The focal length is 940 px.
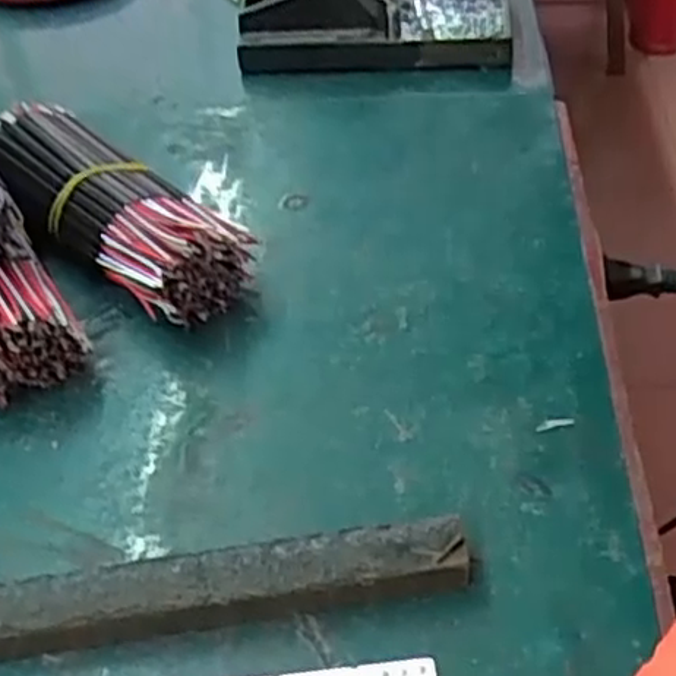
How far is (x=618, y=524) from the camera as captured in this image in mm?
324

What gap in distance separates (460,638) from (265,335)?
0.561ft

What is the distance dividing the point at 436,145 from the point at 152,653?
1.018 ft

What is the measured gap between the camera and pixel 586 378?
1.232 ft

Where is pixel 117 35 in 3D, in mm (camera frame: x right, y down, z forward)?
(-148, -203, 663)

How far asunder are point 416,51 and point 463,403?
0.279 meters

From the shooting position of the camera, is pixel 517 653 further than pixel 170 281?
No

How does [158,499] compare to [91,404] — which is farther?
[91,404]

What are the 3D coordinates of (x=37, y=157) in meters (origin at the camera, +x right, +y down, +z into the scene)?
(-0.148, -0.088, 0.481)

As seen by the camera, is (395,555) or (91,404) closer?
(395,555)

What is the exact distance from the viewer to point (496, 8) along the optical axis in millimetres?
607

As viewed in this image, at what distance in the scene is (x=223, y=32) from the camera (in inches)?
23.89

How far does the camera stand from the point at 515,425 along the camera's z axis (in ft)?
1.190

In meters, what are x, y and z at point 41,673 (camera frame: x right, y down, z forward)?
(-0.099, 0.112, 0.307)

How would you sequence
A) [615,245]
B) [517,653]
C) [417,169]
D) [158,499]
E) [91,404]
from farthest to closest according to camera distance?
[615,245] → [417,169] → [91,404] → [158,499] → [517,653]

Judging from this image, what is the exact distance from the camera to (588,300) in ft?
1.342

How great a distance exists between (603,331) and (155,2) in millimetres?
440

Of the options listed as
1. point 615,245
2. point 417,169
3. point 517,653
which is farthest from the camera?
point 615,245

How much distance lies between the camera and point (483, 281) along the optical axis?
42.4 centimetres

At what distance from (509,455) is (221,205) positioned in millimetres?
217

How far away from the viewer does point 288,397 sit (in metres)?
0.386

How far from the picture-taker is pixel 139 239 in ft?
1.356

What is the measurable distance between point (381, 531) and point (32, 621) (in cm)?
11.7
